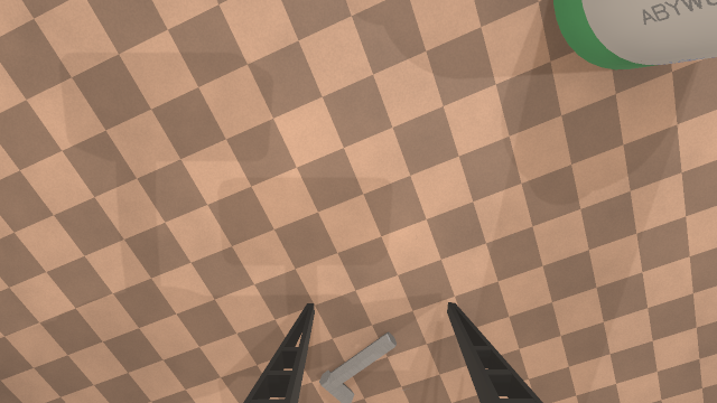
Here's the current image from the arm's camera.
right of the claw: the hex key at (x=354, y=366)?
No
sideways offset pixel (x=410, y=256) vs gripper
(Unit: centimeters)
1.5 cm to the right
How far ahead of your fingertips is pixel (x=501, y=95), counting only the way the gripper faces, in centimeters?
1.3 cm
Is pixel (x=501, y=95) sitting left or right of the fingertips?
Right
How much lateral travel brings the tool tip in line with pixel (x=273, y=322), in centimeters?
5.6 cm to the left
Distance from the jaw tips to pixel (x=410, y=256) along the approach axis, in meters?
0.009 m
